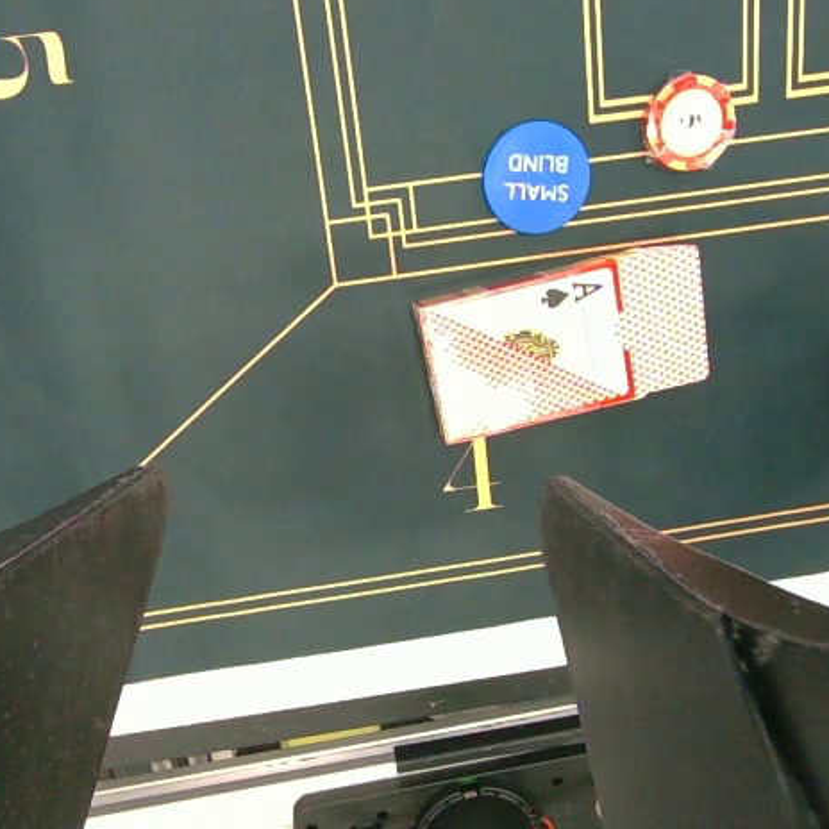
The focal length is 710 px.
If a gripper meant to grasp the leftmost of the red-edged chip at pixel (688,122) or the blue disc in the image slipped onto the other one, which did it end up grasping?
=> the red-edged chip
Someone faces the lens and wants the red-edged chip at pixel (688,122). Starting from the blue disc, which way should they reach, their left or right?
=> left
